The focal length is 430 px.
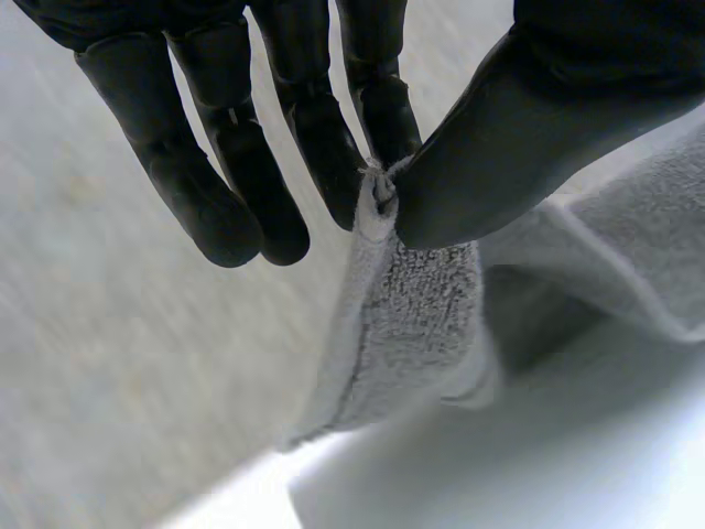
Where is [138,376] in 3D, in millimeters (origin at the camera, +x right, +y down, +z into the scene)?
(-259, 130, 517)

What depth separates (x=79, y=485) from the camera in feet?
1.614

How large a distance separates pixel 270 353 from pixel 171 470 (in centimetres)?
18.2

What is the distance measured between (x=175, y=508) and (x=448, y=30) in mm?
785

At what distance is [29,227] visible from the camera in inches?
19.02

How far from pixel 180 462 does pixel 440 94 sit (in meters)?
0.637

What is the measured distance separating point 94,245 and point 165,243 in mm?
78

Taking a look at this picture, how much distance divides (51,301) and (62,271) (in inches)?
1.40

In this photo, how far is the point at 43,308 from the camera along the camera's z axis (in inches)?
19.13

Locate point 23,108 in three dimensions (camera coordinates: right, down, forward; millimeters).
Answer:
(-373, -181, 484)

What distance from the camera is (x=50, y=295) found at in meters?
0.488

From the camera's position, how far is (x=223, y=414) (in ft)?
1.802

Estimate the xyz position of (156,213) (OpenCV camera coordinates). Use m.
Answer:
(-0.242, -0.068, 0.529)

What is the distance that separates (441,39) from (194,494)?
0.741 meters

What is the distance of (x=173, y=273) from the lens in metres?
0.534

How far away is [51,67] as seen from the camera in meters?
0.495

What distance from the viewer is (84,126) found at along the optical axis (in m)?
0.505

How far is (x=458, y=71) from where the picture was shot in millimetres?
689
